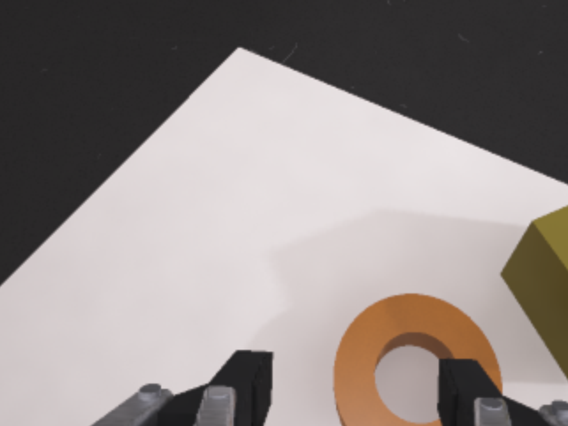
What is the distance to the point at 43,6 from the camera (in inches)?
14.11

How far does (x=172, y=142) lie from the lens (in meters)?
0.290

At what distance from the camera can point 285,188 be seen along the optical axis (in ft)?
0.881

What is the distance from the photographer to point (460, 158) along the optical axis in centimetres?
26.6

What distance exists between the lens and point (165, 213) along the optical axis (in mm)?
268

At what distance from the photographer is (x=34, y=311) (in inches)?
9.87

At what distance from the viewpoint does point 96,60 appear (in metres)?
0.327

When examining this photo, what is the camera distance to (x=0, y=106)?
0.315 metres
